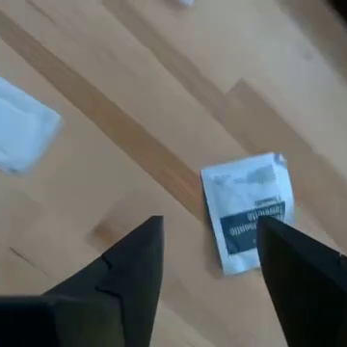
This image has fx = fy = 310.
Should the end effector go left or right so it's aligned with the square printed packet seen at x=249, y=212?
Right

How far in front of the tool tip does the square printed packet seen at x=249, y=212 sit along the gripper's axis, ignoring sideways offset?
5.7 cm

